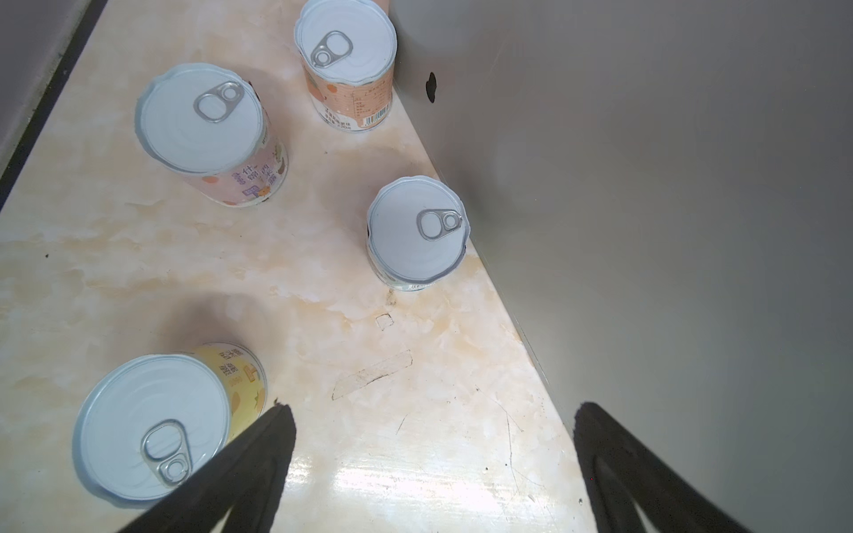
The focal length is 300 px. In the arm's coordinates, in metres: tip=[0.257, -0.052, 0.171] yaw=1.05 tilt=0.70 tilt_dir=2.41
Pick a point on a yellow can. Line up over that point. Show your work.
Yellow can: at (235, 365)
Spot straight below the gripper: (395, 362)
Offset right in the image ≈ -0.108 m
Offset up in the image ≈ 0.005 m
Image right, in the arm's axes = (cos(yaw), sin(yaw)) = (cos(1.05), sin(1.05)) = (0.498, 0.867)
Image up, in the arm's axes = (-sin(yaw), cos(yaw)) = (-0.867, 0.498)
Move = offset right × image right + offset up × image up = -0.108 × (0.498, 0.867) + 0.005 × (-0.867, 0.498) = (-0.058, -0.091) m
Target = tip + move = (0.257, -0.052) + (-0.058, -0.091) = (0.199, -0.143) m
Distance to move = √((-0.058)² + (-0.091)²) = 0.108 m
Lined up before the move (within 0.02 m)? 0.108 ≥ 0.02, so no
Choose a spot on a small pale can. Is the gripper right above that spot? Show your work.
Small pale can: at (344, 34)
Spot straight below the gripper: (395, 362)
Offset right in the image ≈ -0.046 m
Offset up in the image ≈ 0.229 m
Image right, in the arm's axes = (cos(yaw), sin(yaw)) = (cos(1.05), sin(1.05)) = (0.498, 0.867)
Image up, in the arm's axes = (-sin(yaw), cos(yaw)) = (-0.867, 0.498)
Move = offset right × image right + offset up × image up = -0.046 × (0.498, 0.867) + 0.229 × (-0.867, 0.498) = (-0.221, 0.074) m
Target = tip + move = (0.257, -0.052) + (-0.221, 0.074) = (0.036, 0.022) m
Distance to move = √((-0.221)² + 0.074²) = 0.233 m
Lined up (within 0.02 m)? 0.233 ≥ 0.02, so no
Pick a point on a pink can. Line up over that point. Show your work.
Pink can: at (205, 130)
Spot straight below the gripper: (395, 362)
Offset right in the image ≈ -0.130 m
Offset up in the image ≈ 0.146 m
Image right, in the arm's axes = (cos(yaw), sin(yaw)) = (cos(1.05), sin(1.05)) = (0.498, 0.867)
Image up, in the arm's axes = (-sin(yaw), cos(yaw)) = (-0.867, 0.498)
Move = offset right × image right + offset up × image up = -0.130 × (0.498, 0.867) + 0.146 × (-0.867, 0.498) = (-0.191, -0.040) m
Target = tip + move = (0.257, -0.052) + (-0.191, -0.040) = (0.066, -0.092) m
Distance to move = √((-0.191)² + (-0.040)²) = 0.195 m
Lined up before the move (within 0.02 m)? 0.195 ≥ 0.02, so no
